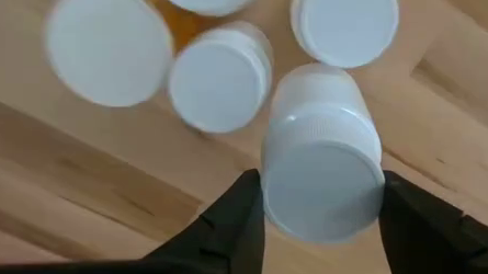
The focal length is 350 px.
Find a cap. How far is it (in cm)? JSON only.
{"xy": [106, 33], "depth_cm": 12.7}
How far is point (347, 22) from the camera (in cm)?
12.5
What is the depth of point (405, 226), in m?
0.080
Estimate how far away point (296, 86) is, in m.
0.135
